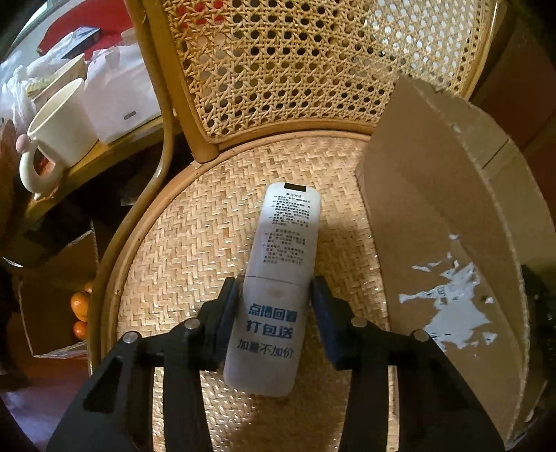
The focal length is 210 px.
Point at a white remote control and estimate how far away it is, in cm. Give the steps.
Location: (278, 288)
Edges: (242, 283), (308, 296)
Size in pixels = sqrt((308 - 242)**2 + (296 - 283)**2) = 67 px
Real size ~ 3.7 cm
Depth = focal length * real size / size in pixels = 210 * 3.7 / 67 = 11.6 cm
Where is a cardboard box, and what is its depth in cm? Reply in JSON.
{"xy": [434, 243], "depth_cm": 9.4}
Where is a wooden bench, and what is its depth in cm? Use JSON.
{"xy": [104, 153], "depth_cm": 18.2}
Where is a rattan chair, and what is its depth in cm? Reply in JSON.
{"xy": [195, 250], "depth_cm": 15.0}
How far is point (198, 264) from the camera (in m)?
0.14
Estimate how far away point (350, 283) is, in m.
0.14
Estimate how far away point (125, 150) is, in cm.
19.8
